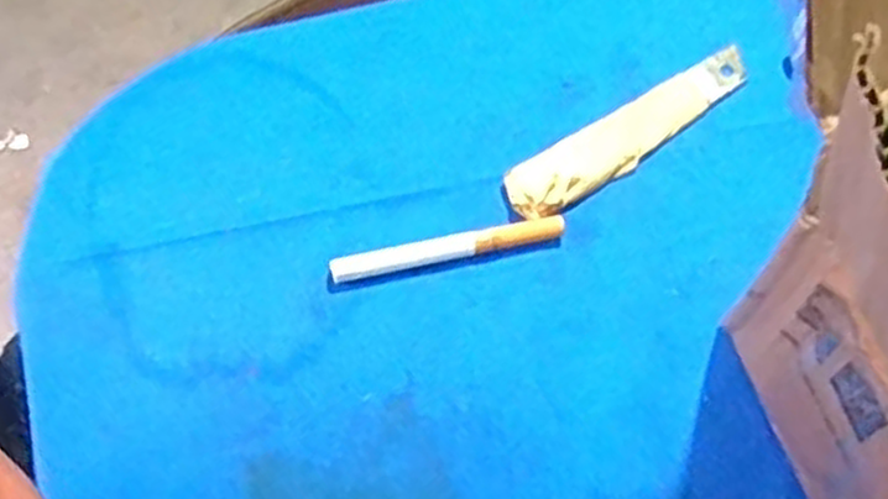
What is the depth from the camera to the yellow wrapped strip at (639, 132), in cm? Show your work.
Edges: (509, 206), (745, 70)
Real span across the view ≈ 10.5 cm
Span in the image = √((745 - 509)² + (206 - 70)²) = 272 px
Focal length ≈ 920 px
Depth = focal length × real span / span in the image = 920 × 10.5 / 272 = 35.5 cm
